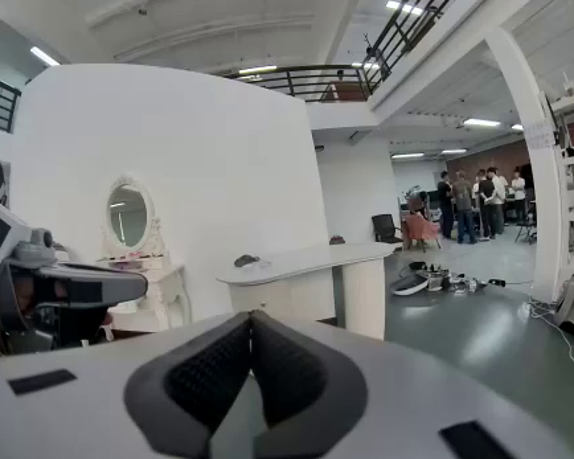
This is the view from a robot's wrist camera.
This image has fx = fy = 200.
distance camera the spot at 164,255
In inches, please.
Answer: Roughly 70.1in
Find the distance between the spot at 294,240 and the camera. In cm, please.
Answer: Roughly 196.2cm
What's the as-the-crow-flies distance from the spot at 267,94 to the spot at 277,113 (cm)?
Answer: Roughly 24.5cm
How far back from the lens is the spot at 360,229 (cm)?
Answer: Roughly 577.1cm
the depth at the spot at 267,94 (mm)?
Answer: Roughly 1831mm
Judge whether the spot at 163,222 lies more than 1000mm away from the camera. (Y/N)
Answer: Y
